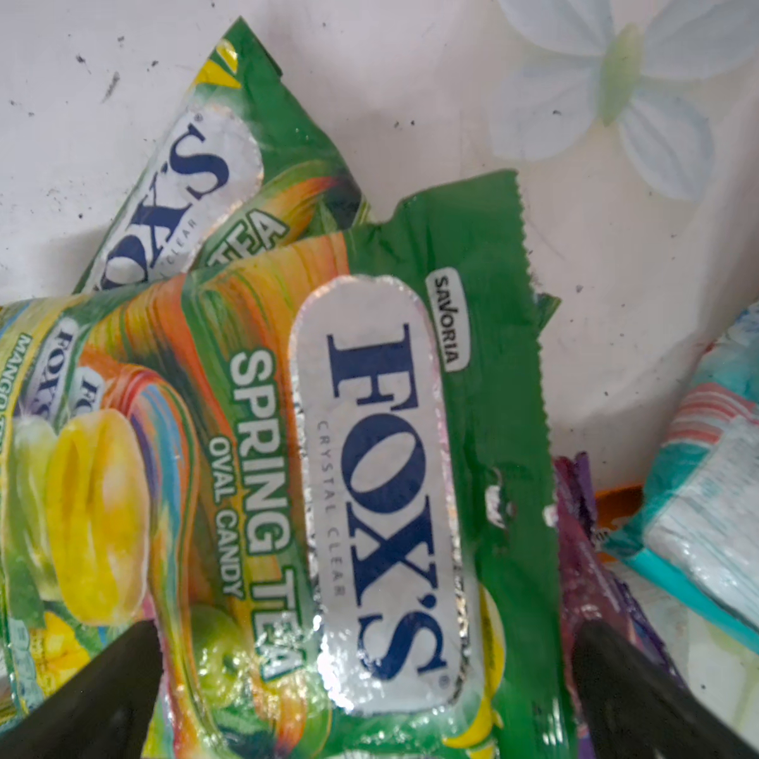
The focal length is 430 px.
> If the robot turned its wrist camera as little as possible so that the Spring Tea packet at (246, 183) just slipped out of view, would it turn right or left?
right
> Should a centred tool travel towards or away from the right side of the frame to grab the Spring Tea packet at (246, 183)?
away from
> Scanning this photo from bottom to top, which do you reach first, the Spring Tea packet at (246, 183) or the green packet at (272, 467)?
the green packet
